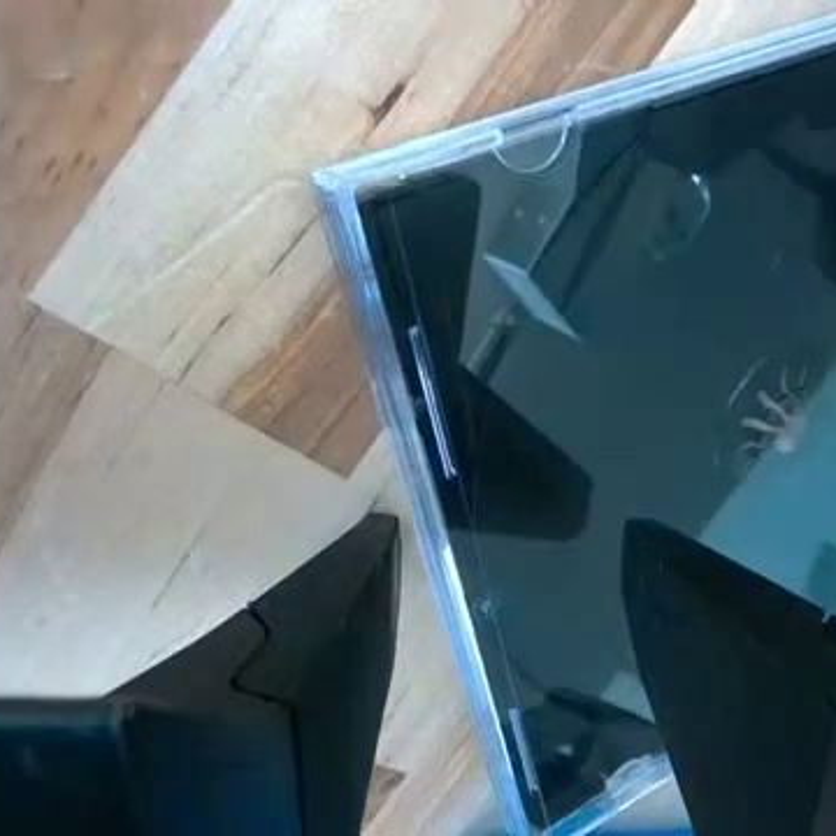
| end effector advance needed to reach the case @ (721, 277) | 1.3 centimeters |
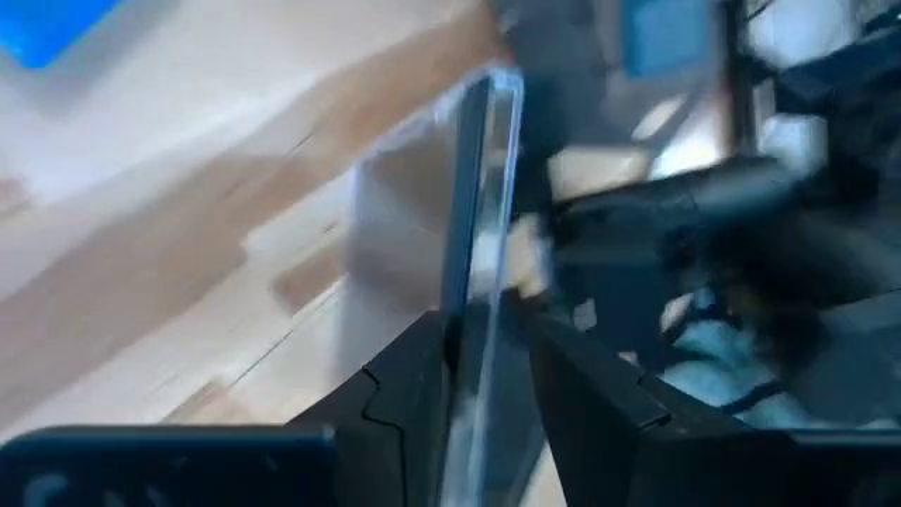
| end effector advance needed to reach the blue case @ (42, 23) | 6.3 centimeters |
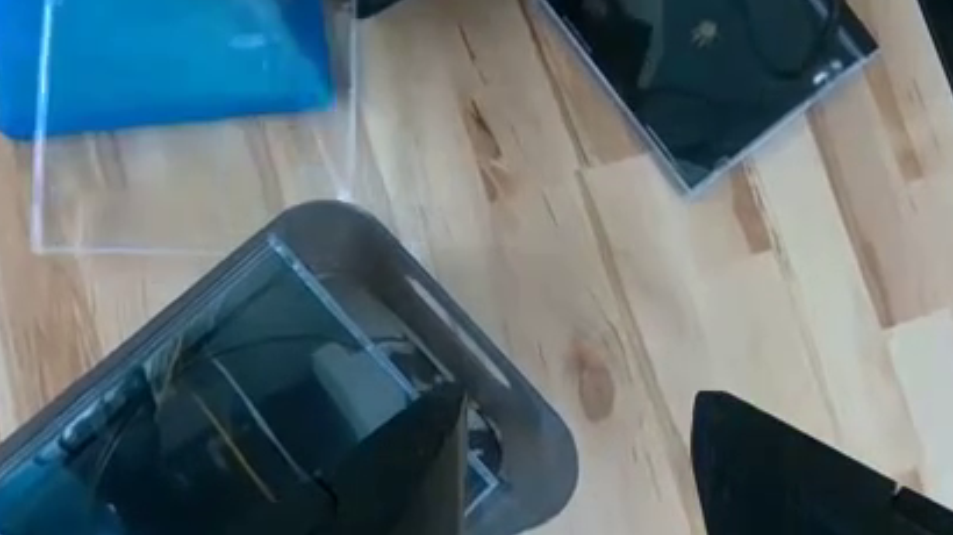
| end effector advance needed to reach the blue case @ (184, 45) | 24.2 centimeters |
